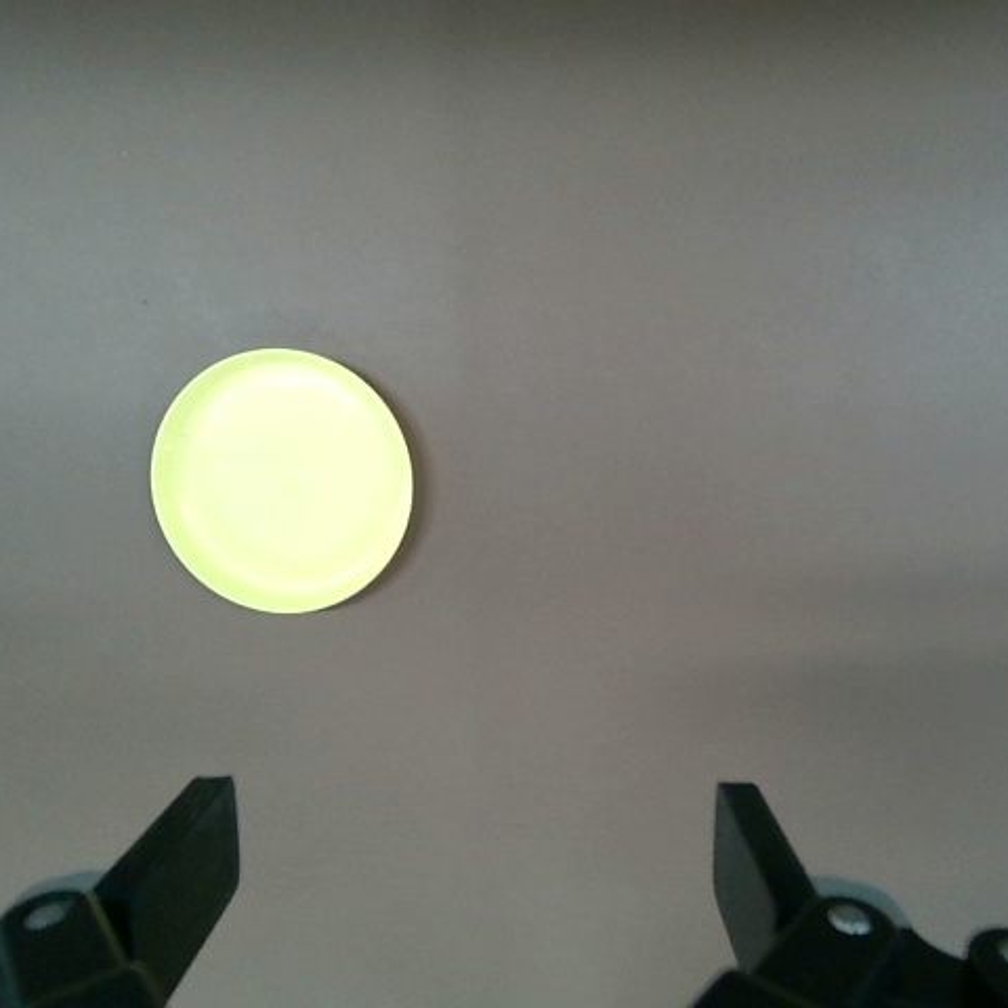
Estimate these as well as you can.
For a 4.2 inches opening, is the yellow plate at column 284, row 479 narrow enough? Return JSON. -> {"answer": false}
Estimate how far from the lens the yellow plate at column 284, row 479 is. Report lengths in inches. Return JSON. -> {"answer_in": 22.7}
